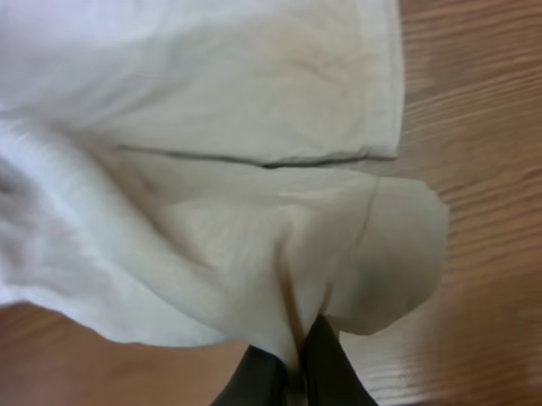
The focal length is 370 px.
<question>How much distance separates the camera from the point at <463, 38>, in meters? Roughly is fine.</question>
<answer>Along the camera's viewing axis, the point at <463, 38> is 0.31 m out.</answer>
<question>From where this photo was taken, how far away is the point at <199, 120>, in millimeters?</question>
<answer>The z-distance from the camera to the point at <199, 120> is 357 mm.</answer>
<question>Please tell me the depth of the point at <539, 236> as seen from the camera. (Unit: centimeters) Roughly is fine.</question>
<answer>The depth of the point at <539, 236> is 30 cm.</answer>
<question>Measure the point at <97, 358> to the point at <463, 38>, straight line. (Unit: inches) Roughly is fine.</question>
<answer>The point at <463, 38> lies at a distance from the point at <97, 358> of about 18 in.</answer>
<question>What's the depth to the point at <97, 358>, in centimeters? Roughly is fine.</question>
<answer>The point at <97, 358> appears at a camera distance of 38 cm.</answer>
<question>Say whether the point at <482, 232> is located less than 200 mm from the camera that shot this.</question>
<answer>Nope.</answer>
